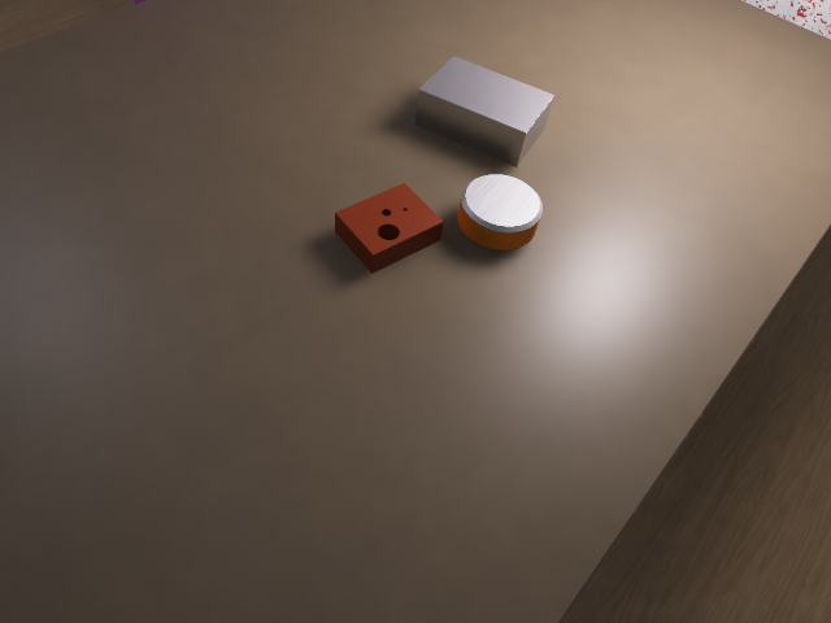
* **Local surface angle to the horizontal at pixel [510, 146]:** 90°
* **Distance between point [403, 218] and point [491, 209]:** 9.0cm
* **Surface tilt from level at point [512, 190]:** 0°
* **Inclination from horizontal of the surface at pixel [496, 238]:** 90°
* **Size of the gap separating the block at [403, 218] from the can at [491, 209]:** 2.5cm
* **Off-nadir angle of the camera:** 37°
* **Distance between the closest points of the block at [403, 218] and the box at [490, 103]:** 12.6cm
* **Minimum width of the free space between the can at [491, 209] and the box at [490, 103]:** 5.7cm
